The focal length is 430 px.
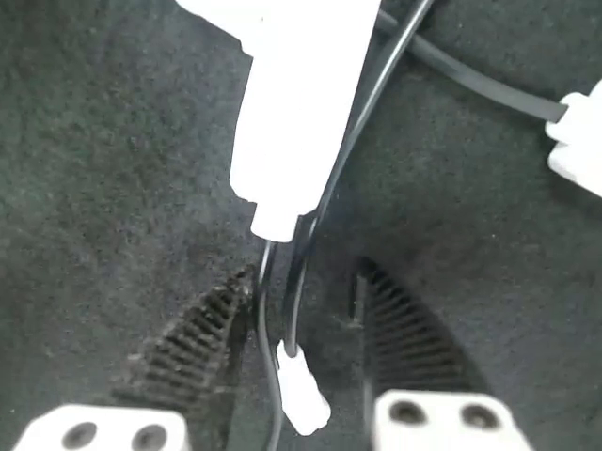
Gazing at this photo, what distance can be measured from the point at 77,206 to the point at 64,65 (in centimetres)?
4.3

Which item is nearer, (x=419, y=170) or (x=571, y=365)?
(x=419, y=170)

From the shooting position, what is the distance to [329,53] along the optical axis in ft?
0.30

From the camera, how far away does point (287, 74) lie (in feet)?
0.30

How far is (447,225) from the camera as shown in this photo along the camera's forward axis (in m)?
0.13

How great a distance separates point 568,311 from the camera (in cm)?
14.6

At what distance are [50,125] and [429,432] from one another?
0.403ft

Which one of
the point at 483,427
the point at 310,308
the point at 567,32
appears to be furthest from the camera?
the point at 310,308

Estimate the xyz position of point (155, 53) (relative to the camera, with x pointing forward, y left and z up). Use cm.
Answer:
(11.3, 3.7, 4.4)

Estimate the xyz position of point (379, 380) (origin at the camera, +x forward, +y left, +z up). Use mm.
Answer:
(88, -17, -33)

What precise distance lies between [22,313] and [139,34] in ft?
0.36

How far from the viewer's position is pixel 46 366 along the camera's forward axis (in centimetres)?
16.8

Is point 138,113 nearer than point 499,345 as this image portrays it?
Yes

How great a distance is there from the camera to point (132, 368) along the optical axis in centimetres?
8.9

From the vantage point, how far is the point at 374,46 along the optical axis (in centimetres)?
11.0

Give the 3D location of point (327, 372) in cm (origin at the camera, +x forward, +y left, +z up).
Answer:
(16.4, -1.2, -5.9)

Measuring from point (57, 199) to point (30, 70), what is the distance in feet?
0.13

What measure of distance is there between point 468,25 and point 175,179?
90mm

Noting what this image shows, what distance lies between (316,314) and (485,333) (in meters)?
0.06

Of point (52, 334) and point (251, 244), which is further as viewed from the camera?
point (52, 334)

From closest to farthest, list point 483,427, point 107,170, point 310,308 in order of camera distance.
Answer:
point 483,427, point 107,170, point 310,308

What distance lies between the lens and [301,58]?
91 mm

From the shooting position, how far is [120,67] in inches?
4.52
